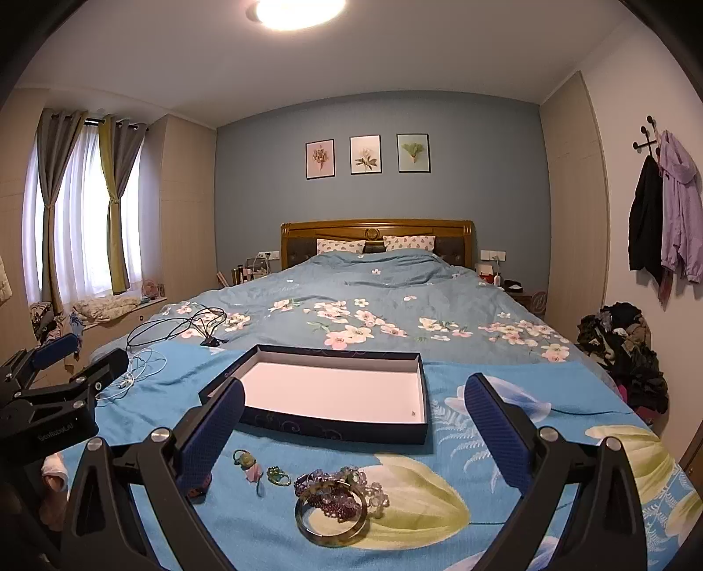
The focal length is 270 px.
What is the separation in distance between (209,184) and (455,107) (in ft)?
9.14

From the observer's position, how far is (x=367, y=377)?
1.393 ft

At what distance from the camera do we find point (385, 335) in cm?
76.8

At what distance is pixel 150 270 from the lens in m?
2.17

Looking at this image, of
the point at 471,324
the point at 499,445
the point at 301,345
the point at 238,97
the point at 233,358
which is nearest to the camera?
the point at 499,445

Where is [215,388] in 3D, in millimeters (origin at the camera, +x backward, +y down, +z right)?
(-347, 124, -203)

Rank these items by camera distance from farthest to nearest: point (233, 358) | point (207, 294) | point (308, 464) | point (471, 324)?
1. point (207, 294)
2. point (471, 324)
3. point (233, 358)
4. point (308, 464)

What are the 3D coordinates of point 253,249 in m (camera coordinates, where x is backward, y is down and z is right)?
(-2.772, -0.604, -1.094)

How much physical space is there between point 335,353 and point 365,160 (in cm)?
233.5

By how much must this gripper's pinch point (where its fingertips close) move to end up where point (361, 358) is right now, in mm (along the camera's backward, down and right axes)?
(-325, 56, 13)

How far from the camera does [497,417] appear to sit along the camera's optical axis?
8.0 centimetres

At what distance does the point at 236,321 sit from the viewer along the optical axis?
3.397 feet

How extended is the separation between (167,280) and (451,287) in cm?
252.6

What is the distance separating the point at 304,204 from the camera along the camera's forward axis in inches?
99.60

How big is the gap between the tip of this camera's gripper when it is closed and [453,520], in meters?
0.17

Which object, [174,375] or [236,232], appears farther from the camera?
[236,232]

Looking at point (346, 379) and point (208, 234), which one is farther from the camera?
point (208, 234)

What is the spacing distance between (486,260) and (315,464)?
2.48 meters

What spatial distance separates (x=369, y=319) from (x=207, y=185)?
9.080ft

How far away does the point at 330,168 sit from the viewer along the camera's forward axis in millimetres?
2381

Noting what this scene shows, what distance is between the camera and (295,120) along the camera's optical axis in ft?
7.56

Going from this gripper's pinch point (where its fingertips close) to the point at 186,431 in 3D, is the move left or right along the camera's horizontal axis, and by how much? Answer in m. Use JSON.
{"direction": "left", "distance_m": 0.054}

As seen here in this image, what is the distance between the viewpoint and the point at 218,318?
107.3cm

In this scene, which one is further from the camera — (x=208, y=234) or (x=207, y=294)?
(x=208, y=234)

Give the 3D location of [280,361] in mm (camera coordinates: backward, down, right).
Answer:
(-477, 105, -133)

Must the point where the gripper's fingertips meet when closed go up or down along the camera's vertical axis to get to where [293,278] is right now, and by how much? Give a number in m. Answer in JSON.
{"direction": "up", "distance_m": 0.212}

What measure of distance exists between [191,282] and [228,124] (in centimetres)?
194.1
